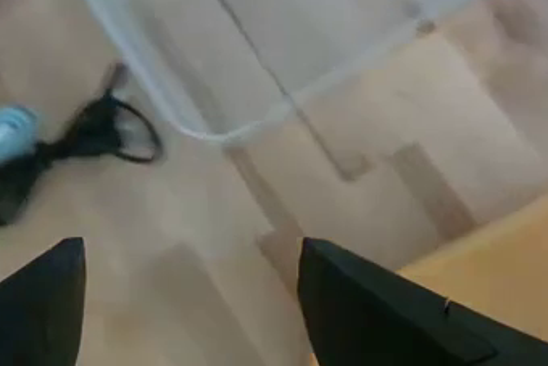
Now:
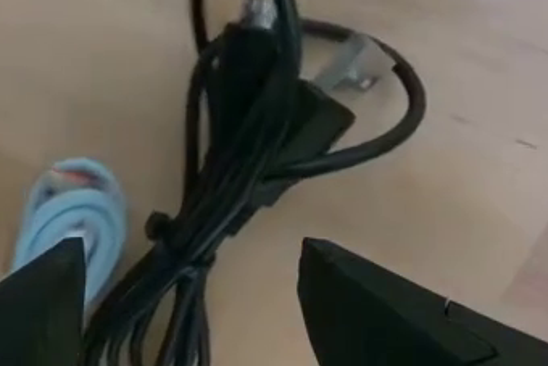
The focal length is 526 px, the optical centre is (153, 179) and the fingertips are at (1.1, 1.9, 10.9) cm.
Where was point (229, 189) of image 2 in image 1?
[77, 147]
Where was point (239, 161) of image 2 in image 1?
[85, 135]
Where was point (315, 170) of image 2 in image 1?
[112, 152]
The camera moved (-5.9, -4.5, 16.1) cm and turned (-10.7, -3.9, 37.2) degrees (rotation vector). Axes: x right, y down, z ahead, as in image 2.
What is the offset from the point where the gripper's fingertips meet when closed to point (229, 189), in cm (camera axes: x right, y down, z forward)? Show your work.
Same point in image 1: (77, 147)
Lens distortion: small
Without the rotation = (77, 147) rotated by (10.7, 3.9, -37.2) degrees = (75, 96)
Shift in x = 75 - 229 = -154 px
Pixels from centre = 75 - 153 = -78 px
Depth = (focal length × move right - pixels from centre × move ahead) / shift = (526 × (-5.9) - (-78) × 16.1) / (-154) = (-3103.4 - (-1255.8)) / (-154) = -1847.6 / (-154) = 12.0 cm
Right of the camera = (x - centre x) × depth / focal length = (229 - 153) × 12.0 / 526 = 1.7 cm
Down from the camera = (y - centre y) × depth / focal length = (189 - 179) × 12.0 / 526 = 0.2 cm
From the fingertips = (right, down, depth) - fingertips = (1.7, 0.2, 12.0) - (1.1, 1.9, 10.9) = (0.6, -1.7, 1.1) cm
Between the fingers? maybe
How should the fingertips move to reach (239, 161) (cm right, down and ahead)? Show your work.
Same point in image 1: (85, 135)
Lens distortion: small
Without the rotation = (85, 135) rotated by (10.7, 3.9, -37.2) degrees = (73, 81)
Shift in x = 73 - 239 = -166 px
Pixels from centre = 73 - 153 = -80 px
Depth = (focal length × move right - pixels from centre × move ahead) / shift = (526 × (-5.9) - (-80) × 16.1) / (-166) = (-3103.4 - (-1288)) / (-166) = -1815.4 / (-166) = 10.9 cm
Right of the camera = (x - centre x) × depth / focal length = (239 - 153) × 10.9 / 526 = 1.8 cm
Down from the camera = (y - centre y) × depth / focal length = (161 - 179) × 10.9 / 526 = -0.4 cm
From the fingertips = (right, down, depth) - fingertips = (1.8, -0.4, 10.9) - (1.1, 1.9, 10.9) = (0.7, -2.3, 0.0) cm
Between the fingers? no
